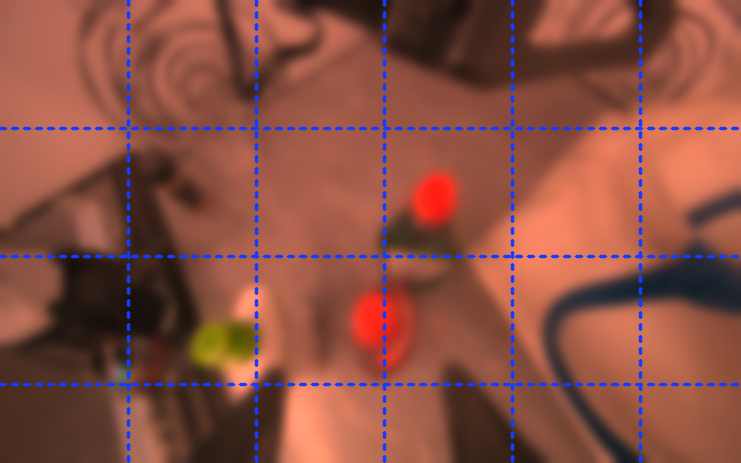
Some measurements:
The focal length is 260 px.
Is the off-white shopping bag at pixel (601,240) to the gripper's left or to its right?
right
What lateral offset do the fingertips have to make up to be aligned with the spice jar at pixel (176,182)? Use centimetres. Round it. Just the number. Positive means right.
-27
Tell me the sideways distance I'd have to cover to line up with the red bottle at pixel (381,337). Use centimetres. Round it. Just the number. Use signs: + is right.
1
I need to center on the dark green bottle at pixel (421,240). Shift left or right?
right
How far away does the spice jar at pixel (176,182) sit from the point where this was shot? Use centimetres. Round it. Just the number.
36
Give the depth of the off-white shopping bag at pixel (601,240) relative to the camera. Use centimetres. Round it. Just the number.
18
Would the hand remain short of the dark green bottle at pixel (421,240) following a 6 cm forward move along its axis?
yes
